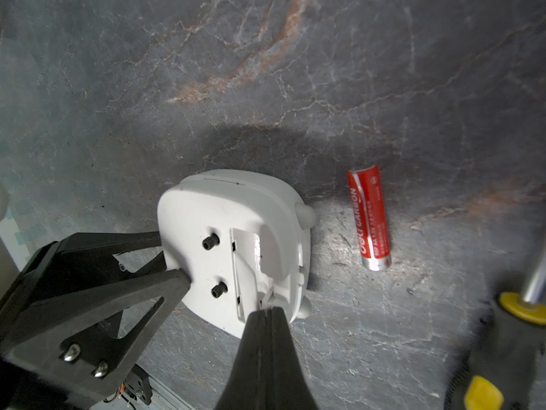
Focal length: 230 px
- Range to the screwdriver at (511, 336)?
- 96 mm or so.
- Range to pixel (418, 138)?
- 100 mm or so.
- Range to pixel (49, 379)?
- 115 mm or so.
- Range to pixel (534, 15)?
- 75 mm or so.
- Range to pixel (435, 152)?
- 100 mm or so.
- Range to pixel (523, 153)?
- 88 mm or so.
